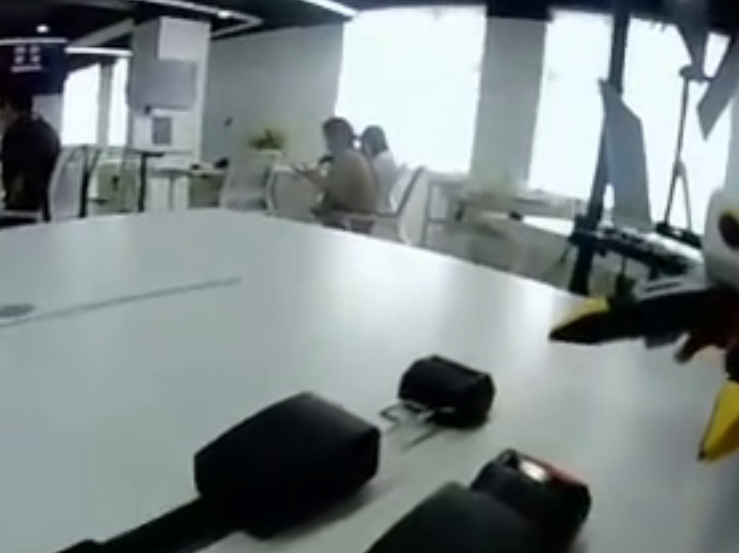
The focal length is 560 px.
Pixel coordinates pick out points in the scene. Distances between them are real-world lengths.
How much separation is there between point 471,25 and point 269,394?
4786 millimetres

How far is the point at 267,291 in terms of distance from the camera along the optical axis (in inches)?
21.75

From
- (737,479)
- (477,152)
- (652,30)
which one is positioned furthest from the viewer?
(477,152)

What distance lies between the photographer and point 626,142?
1057mm

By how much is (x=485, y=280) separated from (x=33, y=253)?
60.6cm

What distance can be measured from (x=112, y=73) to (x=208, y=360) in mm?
6154

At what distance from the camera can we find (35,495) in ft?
0.65

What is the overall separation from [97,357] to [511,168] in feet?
14.07

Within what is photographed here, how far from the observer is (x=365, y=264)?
73.8 cm

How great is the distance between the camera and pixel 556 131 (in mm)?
4108

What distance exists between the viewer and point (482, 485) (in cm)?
22.5

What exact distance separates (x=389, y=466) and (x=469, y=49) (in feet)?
15.59

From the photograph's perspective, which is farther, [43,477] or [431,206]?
[431,206]

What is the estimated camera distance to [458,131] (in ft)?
15.00

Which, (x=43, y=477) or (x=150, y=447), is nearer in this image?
(x=43, y=477)

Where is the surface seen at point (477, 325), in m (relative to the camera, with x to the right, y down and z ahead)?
(0.105, 0.045, 0.540)

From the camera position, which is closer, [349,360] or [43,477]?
[43,477]

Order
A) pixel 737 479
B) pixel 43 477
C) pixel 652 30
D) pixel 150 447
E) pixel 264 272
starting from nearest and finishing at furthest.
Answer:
pixel 43 477
pixel 150 447
pixel 737 479
pixel 264 272
pixel 652 30

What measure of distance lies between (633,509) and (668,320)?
130 mm

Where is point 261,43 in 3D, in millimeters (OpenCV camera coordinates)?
(-1046, -2553, 5658)

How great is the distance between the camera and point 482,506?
19.2 centimetres

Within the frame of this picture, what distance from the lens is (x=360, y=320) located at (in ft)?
1.64

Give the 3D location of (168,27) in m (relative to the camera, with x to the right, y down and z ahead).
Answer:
(-1.904, -2.659, 5.165)
